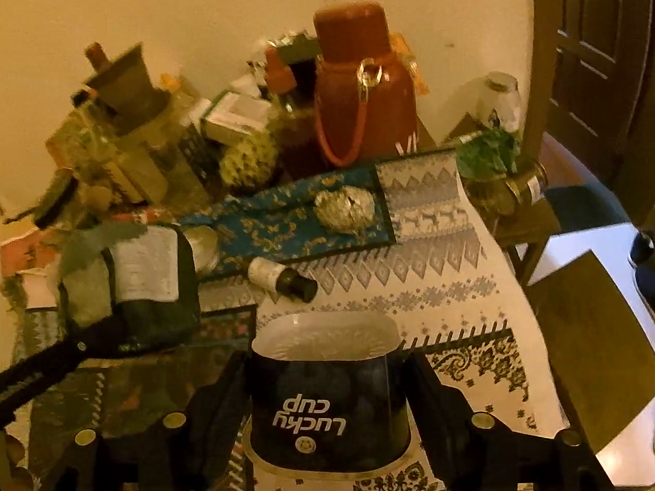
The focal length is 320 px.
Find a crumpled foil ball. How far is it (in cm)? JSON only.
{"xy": [344, 208], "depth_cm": 27.1}
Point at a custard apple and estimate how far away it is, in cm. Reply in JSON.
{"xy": [247, 162], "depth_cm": 32.4}
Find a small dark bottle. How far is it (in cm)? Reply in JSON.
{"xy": [283, 280], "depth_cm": 26.4}
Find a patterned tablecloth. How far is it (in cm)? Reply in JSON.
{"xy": [437, 270], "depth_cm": 26.5}
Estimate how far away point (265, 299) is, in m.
0.281
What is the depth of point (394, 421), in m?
0.095
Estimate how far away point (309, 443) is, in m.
0.090
